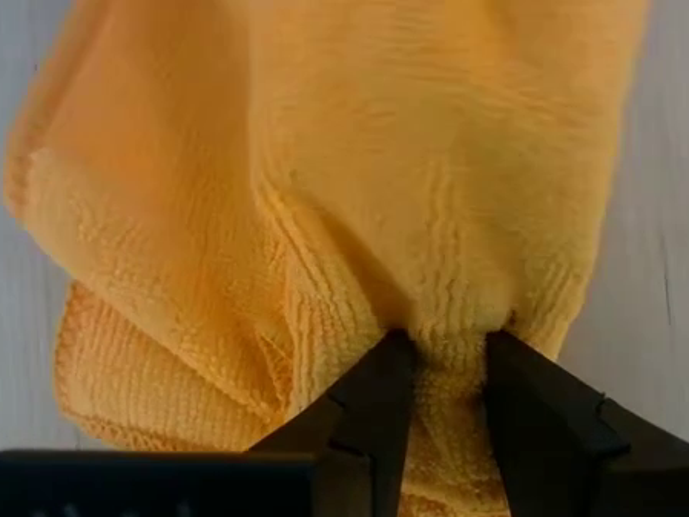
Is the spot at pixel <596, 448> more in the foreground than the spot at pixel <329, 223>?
Yes.

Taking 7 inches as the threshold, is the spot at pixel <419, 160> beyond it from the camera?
No.

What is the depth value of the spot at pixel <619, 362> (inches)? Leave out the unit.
3.6

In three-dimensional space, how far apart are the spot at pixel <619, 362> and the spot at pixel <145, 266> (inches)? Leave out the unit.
3.8

